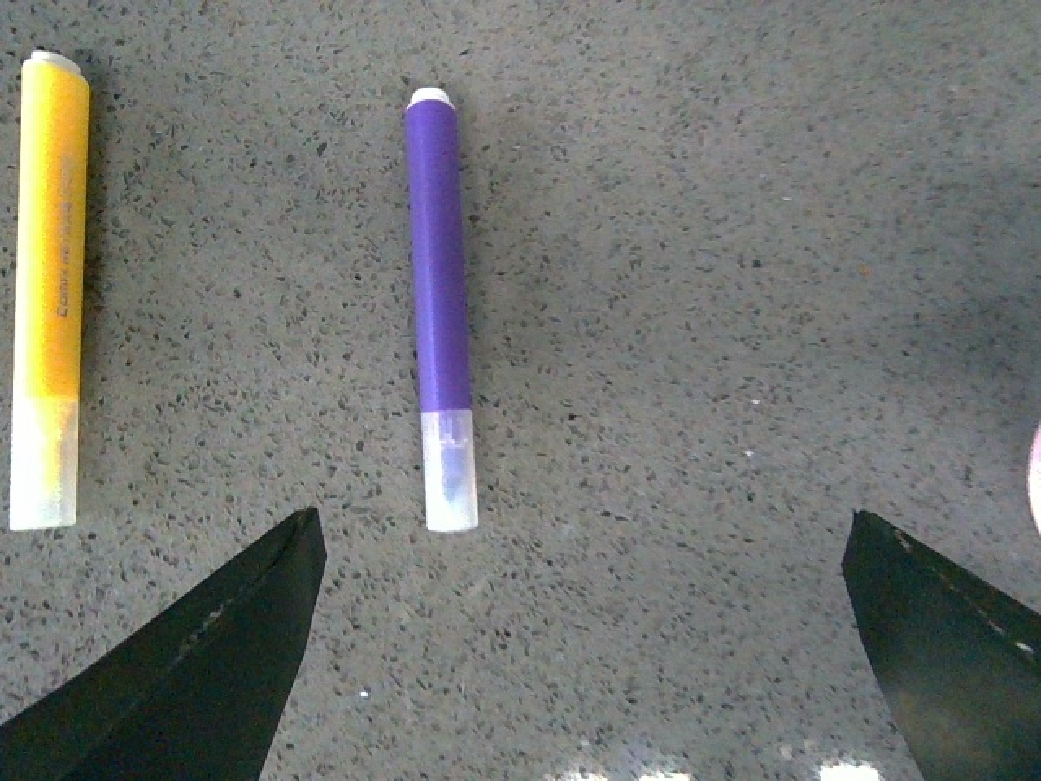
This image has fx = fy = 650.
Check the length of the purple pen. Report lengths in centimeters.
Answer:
13.3
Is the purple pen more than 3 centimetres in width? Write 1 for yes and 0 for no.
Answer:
0
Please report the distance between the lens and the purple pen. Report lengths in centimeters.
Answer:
19.2
